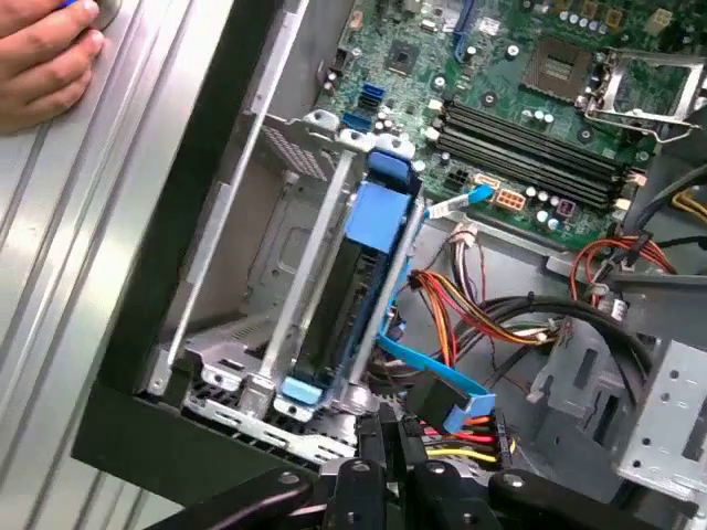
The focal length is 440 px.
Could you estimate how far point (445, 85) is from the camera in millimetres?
326

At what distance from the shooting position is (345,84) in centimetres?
33.2

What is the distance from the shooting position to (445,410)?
0.174 m

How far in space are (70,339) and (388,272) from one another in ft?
1.026

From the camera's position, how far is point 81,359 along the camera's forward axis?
0.370 m

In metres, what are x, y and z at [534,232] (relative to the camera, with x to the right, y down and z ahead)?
(0.136, -0.029, 0.328)

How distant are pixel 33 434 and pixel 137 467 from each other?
0.270 m

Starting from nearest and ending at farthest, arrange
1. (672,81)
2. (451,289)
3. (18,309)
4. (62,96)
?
(451,289) → (672,81) → (62,96) → (18,309)

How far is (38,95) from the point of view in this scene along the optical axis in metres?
0.341

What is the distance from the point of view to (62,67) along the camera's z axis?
1.104ft

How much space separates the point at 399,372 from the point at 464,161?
163mm

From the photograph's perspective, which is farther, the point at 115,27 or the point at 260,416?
the point at 115,27

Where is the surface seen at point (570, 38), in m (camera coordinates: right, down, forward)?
(0.161, -0.172, 0.320)

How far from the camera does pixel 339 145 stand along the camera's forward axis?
0.195m

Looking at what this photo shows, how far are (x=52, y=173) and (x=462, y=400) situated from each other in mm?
384

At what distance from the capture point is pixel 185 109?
362 mm

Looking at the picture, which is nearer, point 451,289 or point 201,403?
point 201,403

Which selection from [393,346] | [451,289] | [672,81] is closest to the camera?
[393,346]

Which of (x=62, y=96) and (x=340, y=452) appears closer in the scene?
(x=340, y=452)

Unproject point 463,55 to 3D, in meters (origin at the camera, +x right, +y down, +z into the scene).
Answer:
(0.082, -0.161, 0.325)

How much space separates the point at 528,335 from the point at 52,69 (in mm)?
413

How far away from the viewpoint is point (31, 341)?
0.372 meters

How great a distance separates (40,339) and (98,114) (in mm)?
199
